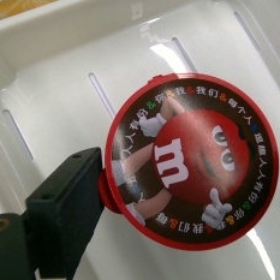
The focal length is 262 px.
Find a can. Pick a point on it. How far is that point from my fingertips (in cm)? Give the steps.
Where the fingertips would meet: pixel (192, 159), depth ≈ 11.2 cm
Can: pixel (190, 163), depth ≈ 8.0 cm
Ahead = object depth − fingertip depth = 8.0 − 11.2 = -3.2 cm
Right of the fingertips ≈ -0.3 cm
Down from the fingertips ≈ -0.1 cm
Distance = √(ahead² + right² + down²) = √((-3.2)² + (-0.3)² + (-0.1)²) = 3.2 cm
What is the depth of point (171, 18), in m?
0.189
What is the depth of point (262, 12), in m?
0.191
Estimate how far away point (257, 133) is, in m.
0.084
